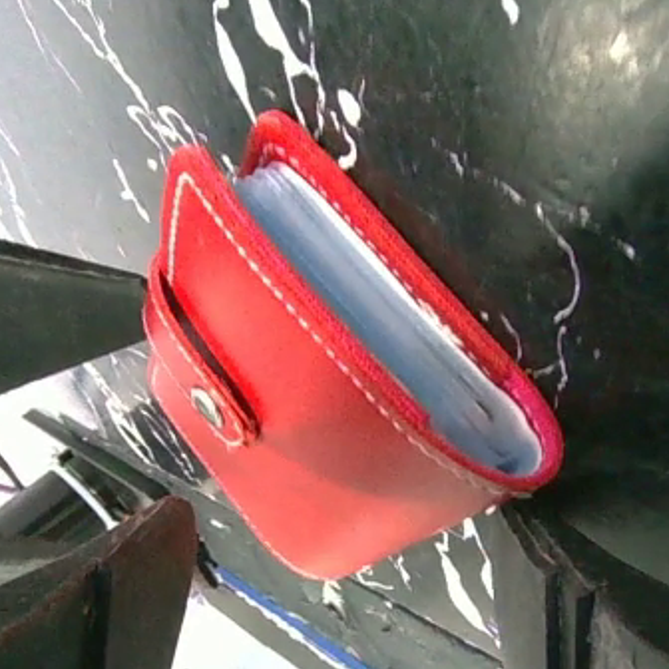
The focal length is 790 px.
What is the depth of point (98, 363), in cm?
30.5
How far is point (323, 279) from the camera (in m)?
0.125
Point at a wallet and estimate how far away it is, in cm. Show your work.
Position in the image: (335, 389)
Opposite edges: (170, 161), (445, 527)
Apparent size = sqrt((445 - 170)^2 + (527 - 161)^2) = 458 px
Physical size ≈ 7.6 cm
Depth = focal length * physical size / apparent size = 790 * 7.6 / 458 = 13.1 cm
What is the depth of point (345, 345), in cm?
11.9
